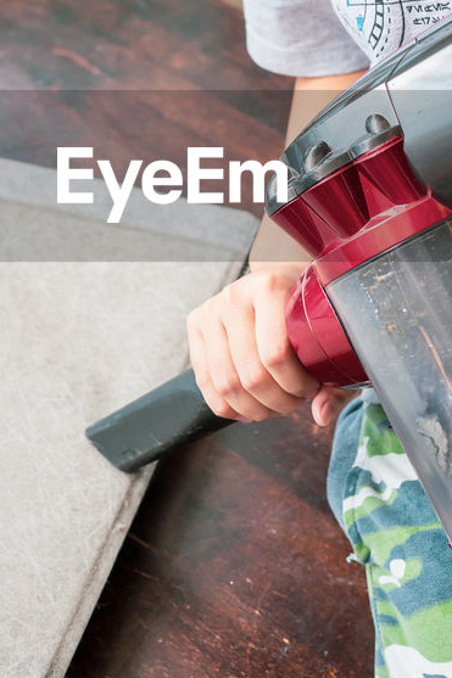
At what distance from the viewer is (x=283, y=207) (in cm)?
72

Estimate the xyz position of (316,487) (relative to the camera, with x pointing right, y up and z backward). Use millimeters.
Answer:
(64, -104, -1019)

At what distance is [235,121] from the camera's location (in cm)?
123

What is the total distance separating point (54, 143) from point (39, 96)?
62mm

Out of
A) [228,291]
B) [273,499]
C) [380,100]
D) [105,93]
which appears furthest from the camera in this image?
[105,93]

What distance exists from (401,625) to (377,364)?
0.21m

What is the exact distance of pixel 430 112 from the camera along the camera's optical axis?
0.65 m

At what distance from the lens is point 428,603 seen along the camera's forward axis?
2.84 feet

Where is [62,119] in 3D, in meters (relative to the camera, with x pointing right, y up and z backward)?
(-0.14, 0.19, -1.22)

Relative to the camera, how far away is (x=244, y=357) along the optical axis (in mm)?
827

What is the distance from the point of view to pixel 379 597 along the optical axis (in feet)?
2.98

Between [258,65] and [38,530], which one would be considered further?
[258,65]

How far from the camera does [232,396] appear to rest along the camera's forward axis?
86 centimetres

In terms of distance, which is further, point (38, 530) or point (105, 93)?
point (105, 93)

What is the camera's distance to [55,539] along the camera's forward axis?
0.94 meters

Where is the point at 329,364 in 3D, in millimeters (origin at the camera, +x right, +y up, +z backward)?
(58, -14, -796)

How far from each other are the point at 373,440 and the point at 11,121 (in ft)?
1.54

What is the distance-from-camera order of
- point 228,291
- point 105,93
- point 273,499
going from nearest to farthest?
point 228,291, point 273,499, point 105,93

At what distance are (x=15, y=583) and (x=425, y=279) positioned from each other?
361 millimetres

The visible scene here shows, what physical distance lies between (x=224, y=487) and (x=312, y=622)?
12 centimetres

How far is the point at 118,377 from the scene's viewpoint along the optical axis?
39.9 inches

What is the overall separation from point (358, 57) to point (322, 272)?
1.18ft

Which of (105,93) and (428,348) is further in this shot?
(105,93)
